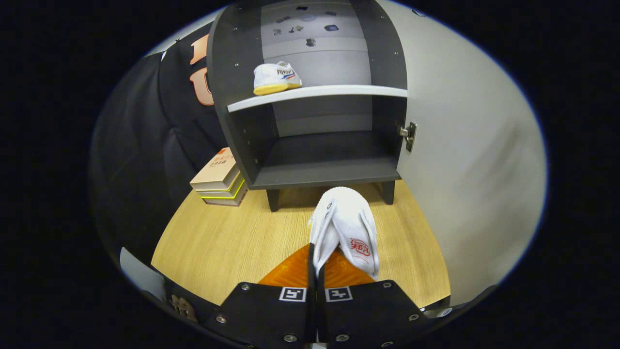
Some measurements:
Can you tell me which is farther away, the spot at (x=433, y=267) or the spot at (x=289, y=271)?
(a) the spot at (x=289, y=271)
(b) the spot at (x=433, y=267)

b

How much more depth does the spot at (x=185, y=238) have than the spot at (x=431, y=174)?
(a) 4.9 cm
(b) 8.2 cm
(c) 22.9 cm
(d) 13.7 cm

d

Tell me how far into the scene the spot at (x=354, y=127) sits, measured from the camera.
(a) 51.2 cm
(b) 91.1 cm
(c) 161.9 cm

a

